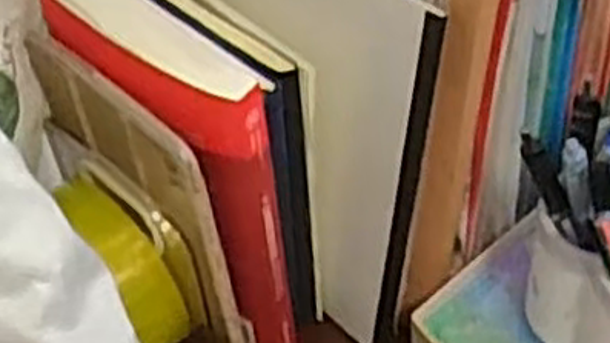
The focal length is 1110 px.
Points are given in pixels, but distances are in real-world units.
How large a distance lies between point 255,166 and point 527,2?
0.160 m

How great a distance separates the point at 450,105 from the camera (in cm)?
56.8

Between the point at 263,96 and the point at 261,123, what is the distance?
0.046 feet

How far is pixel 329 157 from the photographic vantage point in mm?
645

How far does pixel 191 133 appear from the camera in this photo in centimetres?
55.0

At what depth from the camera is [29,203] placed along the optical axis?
0.507 m

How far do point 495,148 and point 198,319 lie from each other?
0.197 m

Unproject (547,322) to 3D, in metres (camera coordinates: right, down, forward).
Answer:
(0.133, 0.082, 0.601)

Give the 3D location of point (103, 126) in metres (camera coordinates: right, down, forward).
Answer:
(-0.109, -0.024, 0.600)

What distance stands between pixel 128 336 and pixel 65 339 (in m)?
0.037

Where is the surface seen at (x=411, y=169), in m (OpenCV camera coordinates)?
(0.057, -0.001, 0.591)

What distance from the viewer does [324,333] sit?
0.701 meters

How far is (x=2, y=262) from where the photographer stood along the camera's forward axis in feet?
1.651

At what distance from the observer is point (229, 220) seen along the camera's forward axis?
58.5 centimetres

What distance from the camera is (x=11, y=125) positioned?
60.1 cm

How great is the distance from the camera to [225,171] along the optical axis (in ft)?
1.841

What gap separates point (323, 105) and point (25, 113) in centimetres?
16.6
